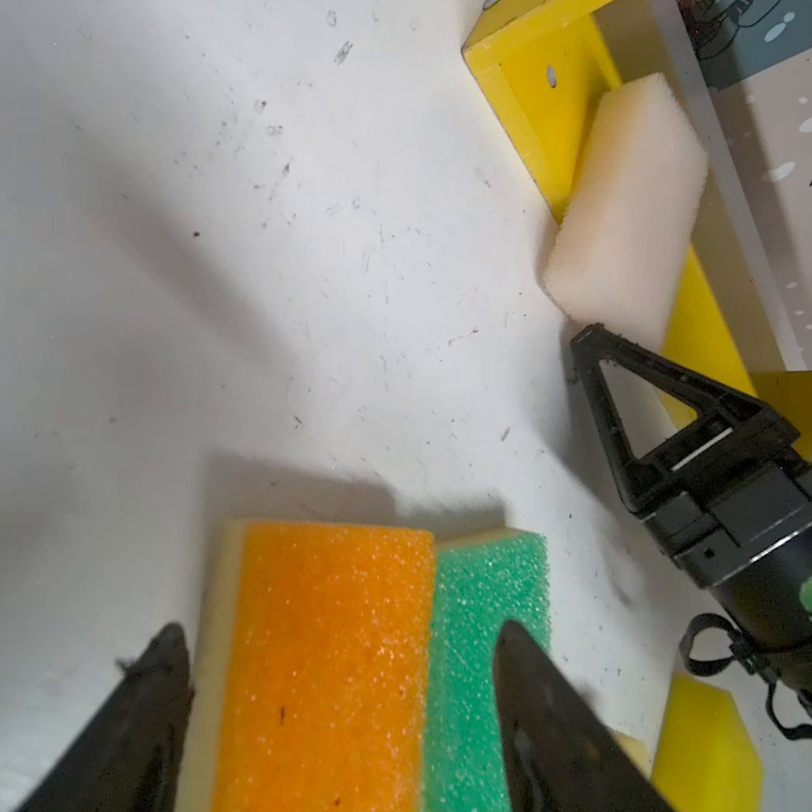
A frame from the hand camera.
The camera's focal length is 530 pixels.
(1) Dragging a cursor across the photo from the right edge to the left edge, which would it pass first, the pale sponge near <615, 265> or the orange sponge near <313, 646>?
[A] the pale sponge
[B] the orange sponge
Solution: [A]
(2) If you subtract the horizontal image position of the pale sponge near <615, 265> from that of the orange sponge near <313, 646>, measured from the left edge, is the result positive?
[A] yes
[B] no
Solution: [B]
